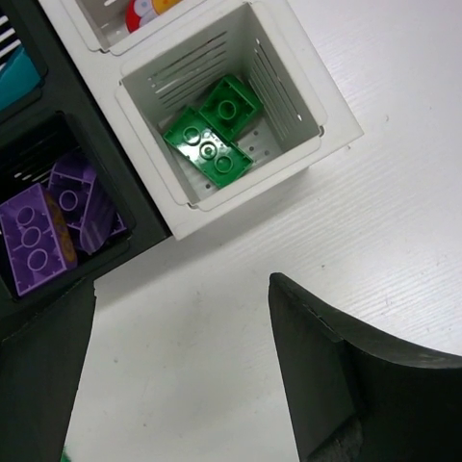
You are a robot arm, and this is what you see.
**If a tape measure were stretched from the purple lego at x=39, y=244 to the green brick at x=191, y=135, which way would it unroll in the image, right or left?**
right

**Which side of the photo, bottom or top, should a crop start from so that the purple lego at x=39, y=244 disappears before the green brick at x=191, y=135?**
bottom

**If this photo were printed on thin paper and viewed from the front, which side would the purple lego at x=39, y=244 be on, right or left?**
left

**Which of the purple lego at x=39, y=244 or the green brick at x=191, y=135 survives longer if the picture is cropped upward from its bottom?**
the green brick

